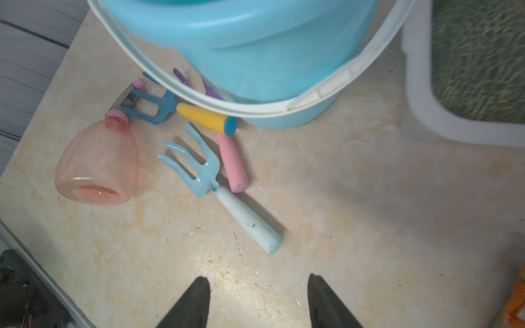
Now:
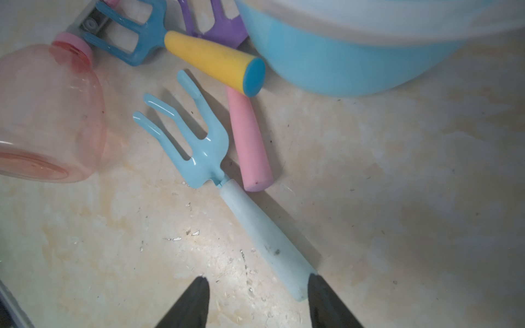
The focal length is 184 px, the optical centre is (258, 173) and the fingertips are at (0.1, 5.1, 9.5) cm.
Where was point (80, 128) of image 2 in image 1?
[122, 167]
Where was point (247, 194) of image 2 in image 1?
[234, 194]
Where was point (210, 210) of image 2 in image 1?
[212, 210]
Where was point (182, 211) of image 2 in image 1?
[193, 214]
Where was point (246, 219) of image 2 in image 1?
[234, 209]
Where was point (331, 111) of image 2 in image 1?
[280, 138]
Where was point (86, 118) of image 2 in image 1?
[125, 161]
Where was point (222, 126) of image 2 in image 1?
[214, 155]
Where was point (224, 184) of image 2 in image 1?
[219, 189]
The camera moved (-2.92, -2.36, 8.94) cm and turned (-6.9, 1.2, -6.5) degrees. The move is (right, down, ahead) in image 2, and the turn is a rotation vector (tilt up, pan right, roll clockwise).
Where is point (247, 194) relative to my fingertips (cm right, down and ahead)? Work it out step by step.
Match in image 1: (234, 194)
Lens distortion: small
Without the rotation = (234, 194) rotated by (6.9, -1.2, 6.5) degrees = (229, 169)
Shift in y = 169 - 194 = -25 px
Pixels from centre = 169 - 173 = -4 px
Depth = (focal length * move down - pixels from centre * move ahead) / shift = (184 * (-2.36) - (-4) * 8.94) / (-25) = (-434.24 - (-35.76)) / (-25) = -398.48 / (-25) = 15.9 cm
Right of the camera = (x - centre x) * depth / focal length = (247 - 258) * 15.9 / 184 = -1.0 cm
Down from the camera = (y - centre y) * depth / focal length = (194 - 173) * 15.9 / 184 = 1.8 cm
From the fingertips = (right, down, depth) - fingertips = (-1.0, 1.8, 15.9) - (0.1, 5.1, 9.5) = (-1.1, -3.3, 6.4) cm
Would closing now pinch that exact spot? no
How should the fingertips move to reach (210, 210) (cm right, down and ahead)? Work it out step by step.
Match in image 1: (212, 210)
Lens distortion: small
Without the rotation = (212, 210) rotated by (6.9, -1.2, 6.5) degrees = (206, 182)
Shift in y = 182 - 210 = -28 px
Pixels from centre = 182 - 173 = 9 px
Depth = (focal length * move down - pixels from centre * move ahead) / shift = (184 * (-2.36) - 9 * 8.94) / (-28) = (-434.24 - 80.46) / (-28) = -514.7 / (-28) = 18.4 cm
Right of the camera: about -4.8 cm
Down from the camera: about 3.5 cm
From the fingertips = (right, down, depth) - fingertips = (-4.8, 3.5, 18.4) - (0.1, 5.1, 9.5) = (-4.9, -1.6, 8.9) cm
Would closing now pinch that exact spot? no
